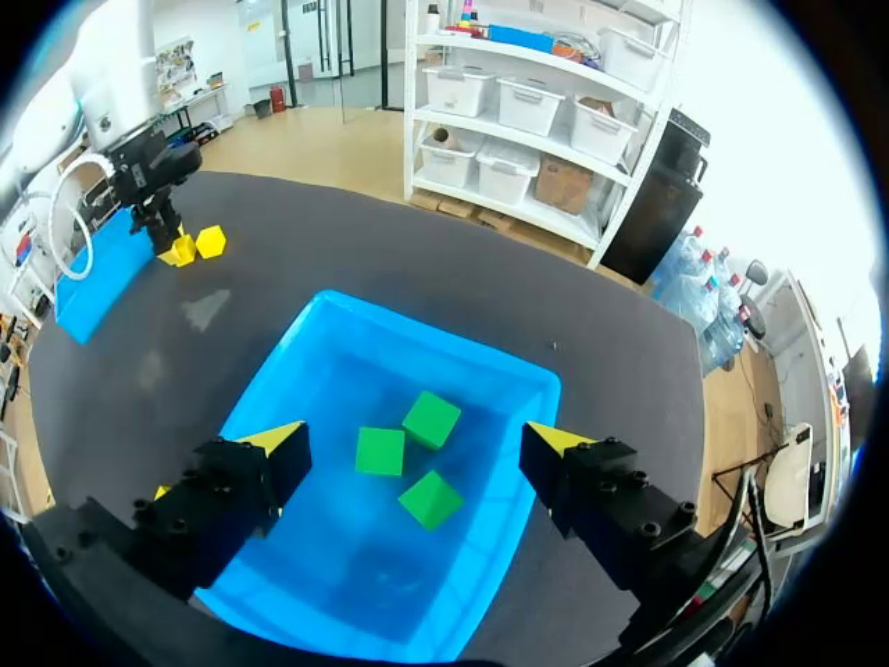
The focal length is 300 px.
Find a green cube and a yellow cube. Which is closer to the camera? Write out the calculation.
Green cube: pixel (431, 420), depth ≈ 18.3 cm
Yellow cube: pixel (211, 239), depth ≈ 29.8 cm
Compare the depths: 18.3 < 29.8
Closer: green cube
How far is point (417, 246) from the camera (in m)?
0.325
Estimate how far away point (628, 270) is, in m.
1.320
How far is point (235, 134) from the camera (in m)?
2.485
